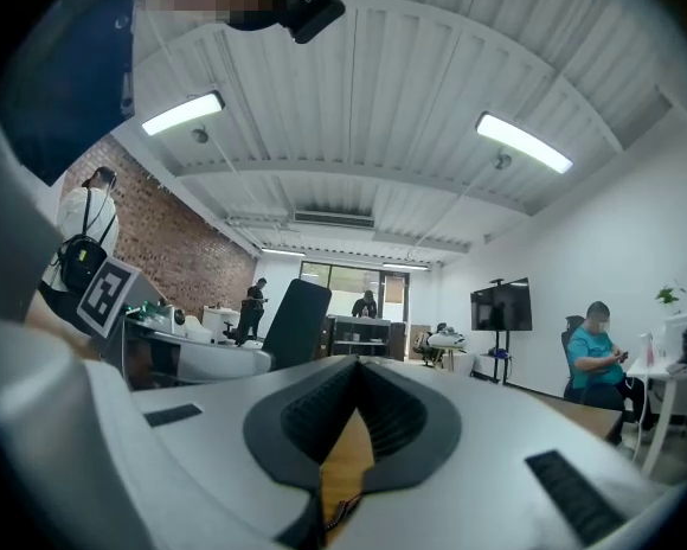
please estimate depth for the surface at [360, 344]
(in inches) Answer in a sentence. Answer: The z-distance from the camera to the surface at [360, 344] is 95.0 in.
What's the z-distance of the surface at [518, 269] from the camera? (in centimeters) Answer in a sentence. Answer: From where the picture was taken, the surface at [518, 269] is about 223.5 cm away.
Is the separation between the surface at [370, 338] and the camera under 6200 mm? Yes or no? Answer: yes
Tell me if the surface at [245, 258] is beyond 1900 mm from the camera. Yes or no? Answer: yes
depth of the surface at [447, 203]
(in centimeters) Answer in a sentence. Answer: Measured from the camera, the surface at [447, 203] is 239.6 cm away.
